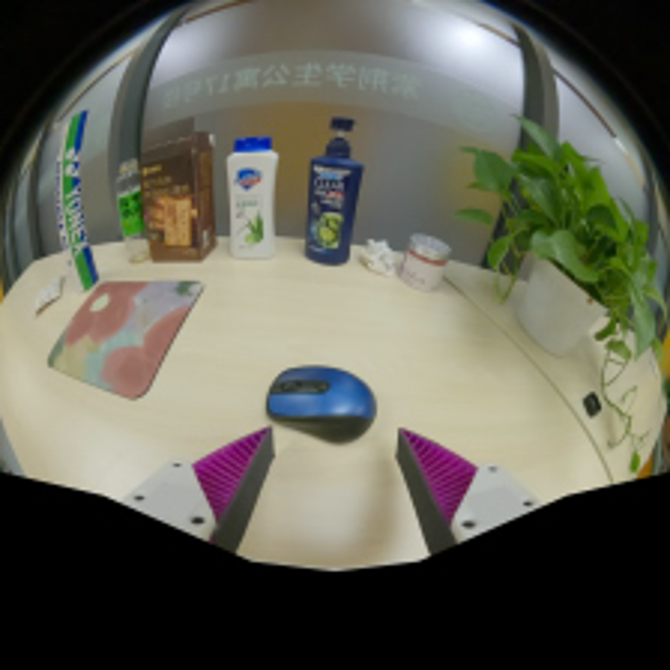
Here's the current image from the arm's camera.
Packing a shelf left to right in the order shown in the photo, does the mouse go in before or after the plant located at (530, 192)?
a. after b. before
b
With x growing to the right, is centre_x minus the plant's x less than zero?
a. yes b. no
a
